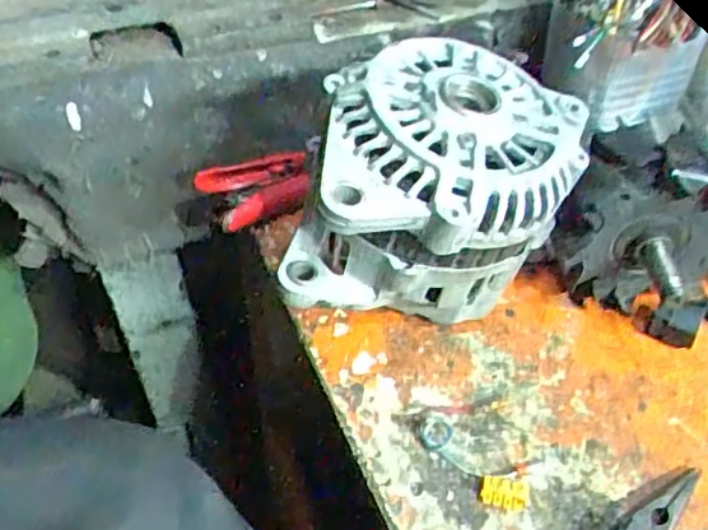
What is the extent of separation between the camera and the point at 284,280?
408mm

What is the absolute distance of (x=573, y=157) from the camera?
396 millimetres

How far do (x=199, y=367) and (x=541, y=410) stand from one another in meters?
0.388

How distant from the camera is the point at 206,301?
65.6cm

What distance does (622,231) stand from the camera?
0.419 meters

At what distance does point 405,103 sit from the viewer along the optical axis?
382 millimetres

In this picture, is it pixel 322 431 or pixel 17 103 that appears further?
pixel 322 431

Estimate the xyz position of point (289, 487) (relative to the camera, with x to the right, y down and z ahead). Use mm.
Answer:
(-66, 227, 758)

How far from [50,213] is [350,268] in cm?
27.2

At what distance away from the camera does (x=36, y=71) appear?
0.496 m

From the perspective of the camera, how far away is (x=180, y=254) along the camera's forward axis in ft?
1.990

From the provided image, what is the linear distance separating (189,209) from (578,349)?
30.3cm

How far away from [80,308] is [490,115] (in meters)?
0.616

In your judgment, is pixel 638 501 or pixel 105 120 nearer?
pixel 638 501

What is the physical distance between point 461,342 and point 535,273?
0.257ft

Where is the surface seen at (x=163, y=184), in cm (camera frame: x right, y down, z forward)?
(-14.1, -6.0, 54.9)

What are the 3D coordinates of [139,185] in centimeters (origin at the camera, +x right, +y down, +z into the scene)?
(-15.9, -5.9, 54.9)

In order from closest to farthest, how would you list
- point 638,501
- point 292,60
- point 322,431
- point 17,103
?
point 638,501, point 17,103, point 292,60, point 322,431

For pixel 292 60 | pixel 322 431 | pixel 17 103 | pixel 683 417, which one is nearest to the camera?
pixel 683 417

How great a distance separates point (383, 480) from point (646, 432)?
146 millimetres

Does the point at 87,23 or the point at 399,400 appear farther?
the point at 87,23

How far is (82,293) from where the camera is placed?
83.6cm

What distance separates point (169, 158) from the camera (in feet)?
1.768
